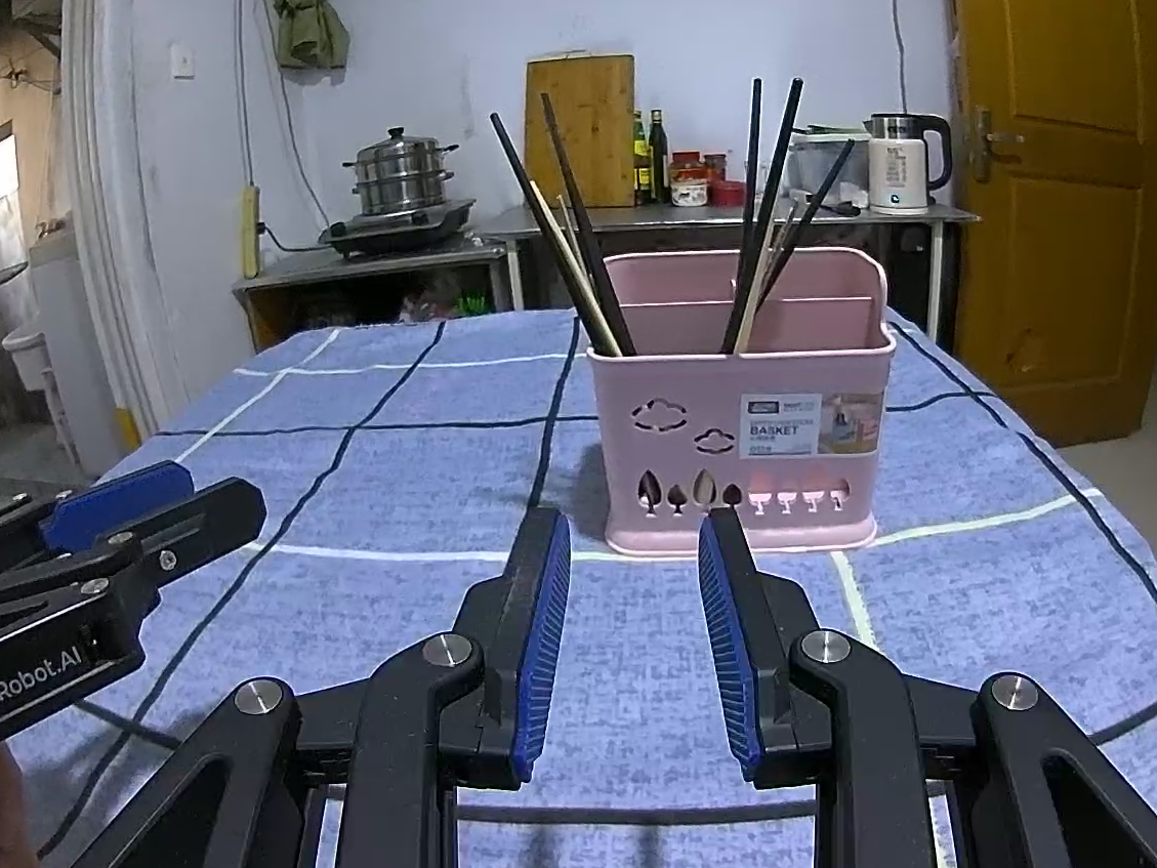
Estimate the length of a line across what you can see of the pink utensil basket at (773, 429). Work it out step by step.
True size: about 13.5 cm
Edge pixels: (598, 405), (884, 397)
Size in pixels = sqrt((884 - 598)^2 + (405 - 397)^2) = 286 px
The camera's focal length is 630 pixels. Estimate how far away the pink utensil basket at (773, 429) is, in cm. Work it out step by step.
Depth = focal length * true size / size in pixels = 630 * 13.5 / 286 = 29.7 cm
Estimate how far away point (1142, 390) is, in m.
1.565
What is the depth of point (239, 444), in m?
0.462
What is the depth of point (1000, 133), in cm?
130.5
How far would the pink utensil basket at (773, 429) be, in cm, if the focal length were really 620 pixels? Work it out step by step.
Depth = focal length * true size / size in pixels = 620 * 13.5 / 286 = 29.3 cm
